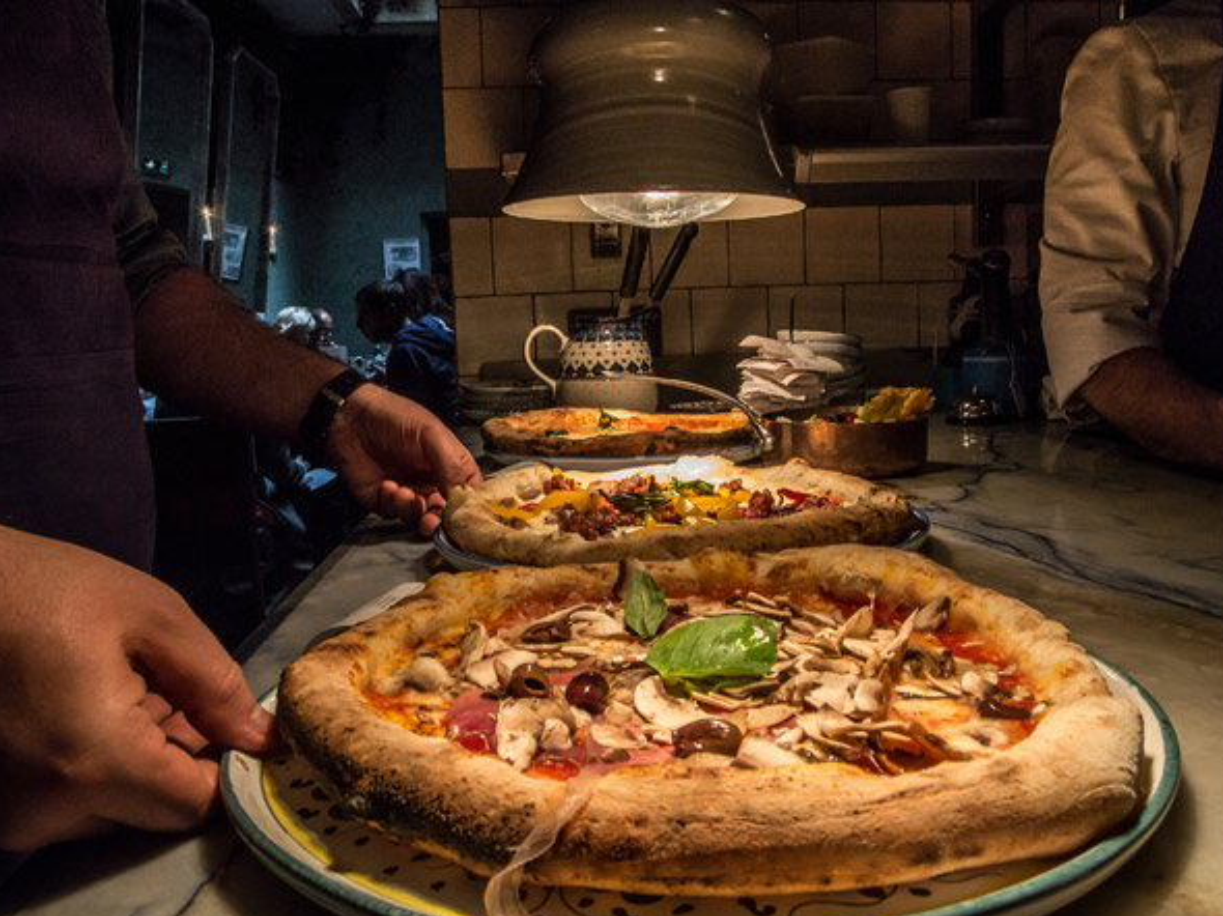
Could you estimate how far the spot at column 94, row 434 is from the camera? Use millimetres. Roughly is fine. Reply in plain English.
I'd say 811 mm.
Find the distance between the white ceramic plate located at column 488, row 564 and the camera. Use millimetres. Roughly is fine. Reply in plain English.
757 mm or so.
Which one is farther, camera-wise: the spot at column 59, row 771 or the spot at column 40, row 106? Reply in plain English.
My answer is the spot at column 40, row 106.
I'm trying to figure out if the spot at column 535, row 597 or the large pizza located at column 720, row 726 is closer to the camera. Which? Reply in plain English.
The large pizza located at column 720, row 726, I think.
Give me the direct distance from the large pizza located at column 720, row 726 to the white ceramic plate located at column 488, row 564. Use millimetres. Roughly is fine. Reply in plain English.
Somewhere around 269 mm.
